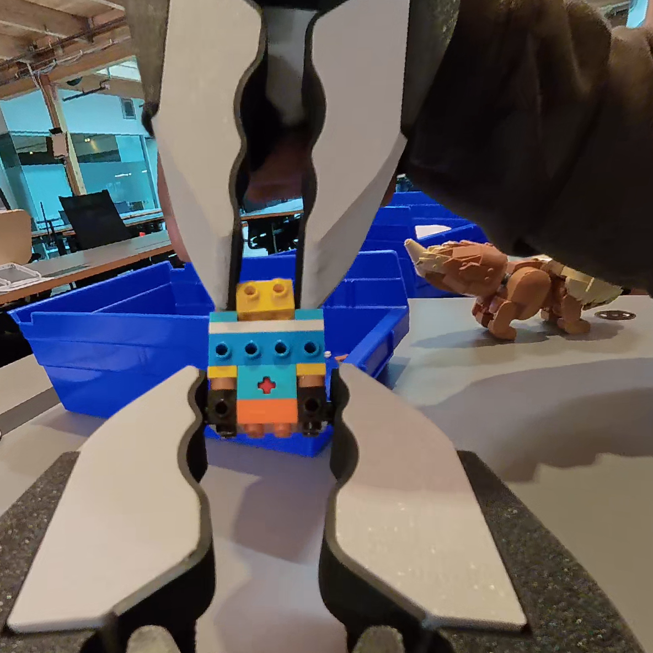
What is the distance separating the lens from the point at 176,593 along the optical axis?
6.0 cm

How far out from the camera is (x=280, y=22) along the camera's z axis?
6.43 inches

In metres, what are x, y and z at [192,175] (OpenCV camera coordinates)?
(-0.038, -0.040, 0.126)

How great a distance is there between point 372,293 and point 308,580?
297 mm

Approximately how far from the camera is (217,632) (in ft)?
0.563

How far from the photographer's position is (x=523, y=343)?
0.473 meters

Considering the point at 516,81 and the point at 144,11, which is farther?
the point at 516,81

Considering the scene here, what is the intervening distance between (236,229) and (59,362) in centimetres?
32.1

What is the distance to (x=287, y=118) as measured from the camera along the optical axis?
0.599 ft

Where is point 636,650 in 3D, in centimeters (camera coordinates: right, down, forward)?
(4.0, 4.3, 5.8)

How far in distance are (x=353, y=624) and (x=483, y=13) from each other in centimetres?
23.9

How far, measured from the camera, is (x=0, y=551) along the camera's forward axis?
6.0 centimetres

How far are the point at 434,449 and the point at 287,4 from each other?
145 mm

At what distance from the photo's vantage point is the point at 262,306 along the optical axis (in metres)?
0.126

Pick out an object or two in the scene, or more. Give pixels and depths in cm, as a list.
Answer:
- desk (599,446): 29.6 cm
- small lego build (266,370): 11.8 cm
- yellow brick (265,298): 12.7 cm

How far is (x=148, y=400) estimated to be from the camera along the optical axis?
4.03 inches
